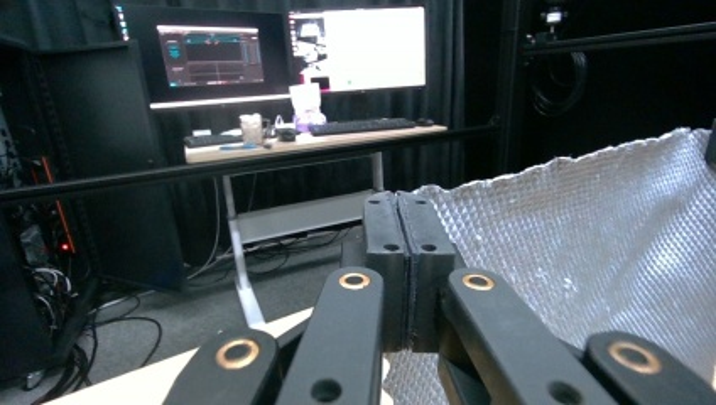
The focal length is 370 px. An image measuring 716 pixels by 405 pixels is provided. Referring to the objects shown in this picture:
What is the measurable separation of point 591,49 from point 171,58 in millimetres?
1441

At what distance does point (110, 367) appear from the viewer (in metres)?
1.325

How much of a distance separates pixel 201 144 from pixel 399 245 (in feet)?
4.455

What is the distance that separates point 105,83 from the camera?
1367mm

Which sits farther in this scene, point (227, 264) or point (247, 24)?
point (227, 264)

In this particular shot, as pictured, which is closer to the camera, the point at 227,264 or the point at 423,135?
the point at 423,135

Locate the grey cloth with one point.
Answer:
[591,253]

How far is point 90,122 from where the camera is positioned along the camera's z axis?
146.2 centimetres

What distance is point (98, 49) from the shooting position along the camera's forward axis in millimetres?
1327

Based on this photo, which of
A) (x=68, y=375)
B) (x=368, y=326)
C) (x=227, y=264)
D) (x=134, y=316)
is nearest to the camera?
(x=368, y=326)

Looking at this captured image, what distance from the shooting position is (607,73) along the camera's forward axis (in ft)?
3.934

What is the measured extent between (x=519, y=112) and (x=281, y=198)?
1301 millimetres

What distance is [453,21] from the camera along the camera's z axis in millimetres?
2216

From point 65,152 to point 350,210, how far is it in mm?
1299

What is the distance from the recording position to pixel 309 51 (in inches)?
63.00

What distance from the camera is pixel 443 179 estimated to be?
2613mm

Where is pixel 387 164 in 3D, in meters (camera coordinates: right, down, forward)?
(0.187, -0.249, 2.372)

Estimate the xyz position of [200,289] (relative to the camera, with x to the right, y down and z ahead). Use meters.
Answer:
(-0.774, 0.422, 1.786)
